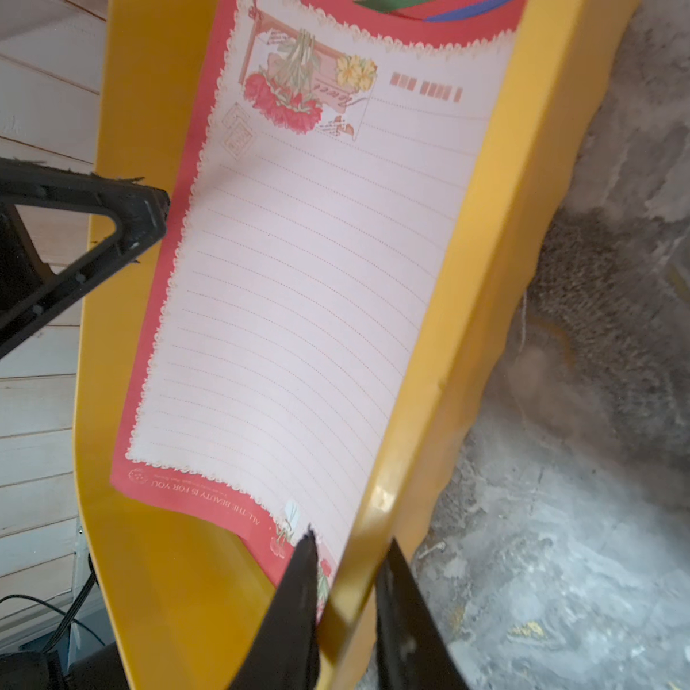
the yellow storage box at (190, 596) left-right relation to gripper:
Left.
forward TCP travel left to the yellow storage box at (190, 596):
69 mm.
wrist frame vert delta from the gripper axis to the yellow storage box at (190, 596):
Down 127 mm.
